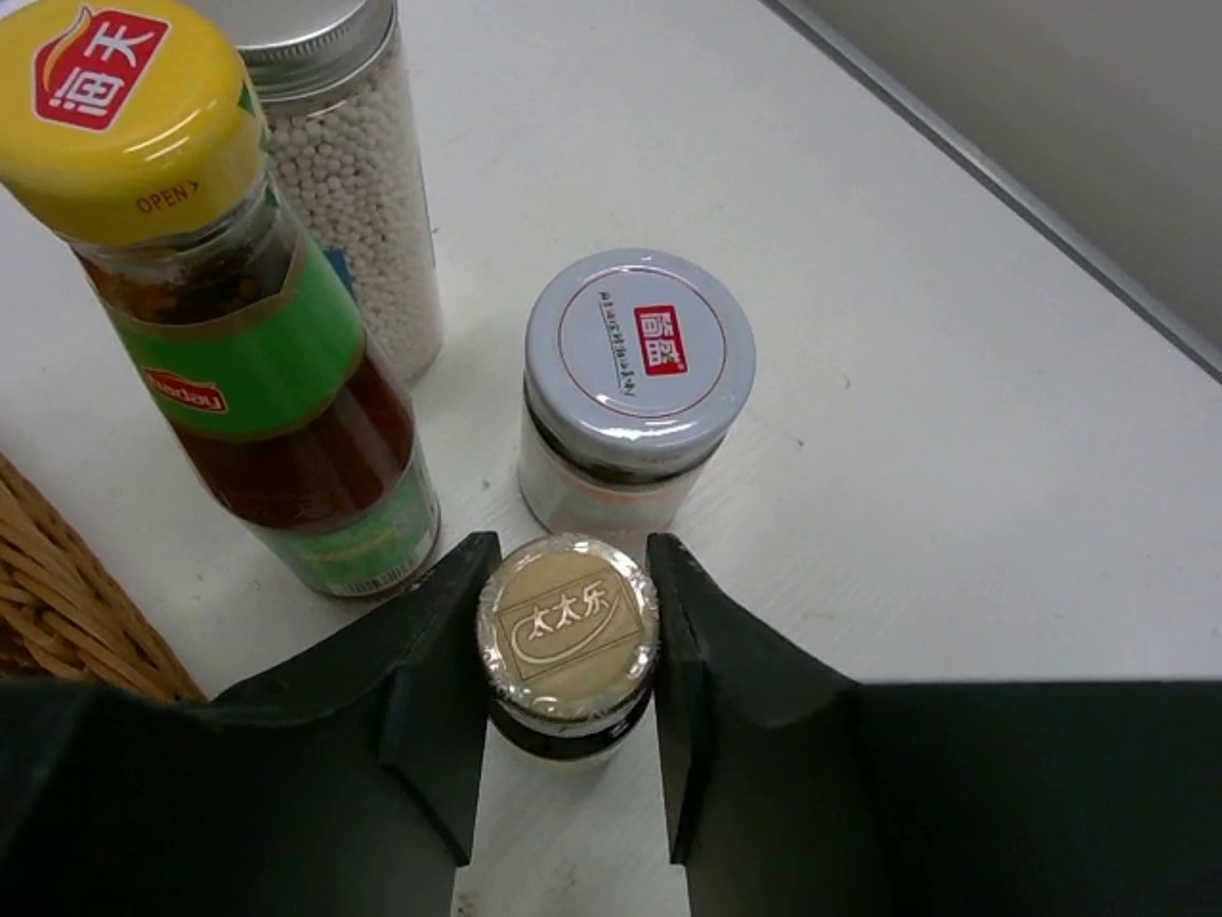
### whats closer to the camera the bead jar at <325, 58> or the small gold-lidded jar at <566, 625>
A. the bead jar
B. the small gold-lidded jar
B

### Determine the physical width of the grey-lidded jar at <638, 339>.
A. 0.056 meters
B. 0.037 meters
A

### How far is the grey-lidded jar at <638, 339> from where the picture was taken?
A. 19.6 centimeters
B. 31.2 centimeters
A

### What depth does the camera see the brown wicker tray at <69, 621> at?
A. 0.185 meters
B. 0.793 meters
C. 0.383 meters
A

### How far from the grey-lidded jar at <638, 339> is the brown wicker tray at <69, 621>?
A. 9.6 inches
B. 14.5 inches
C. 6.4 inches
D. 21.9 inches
C

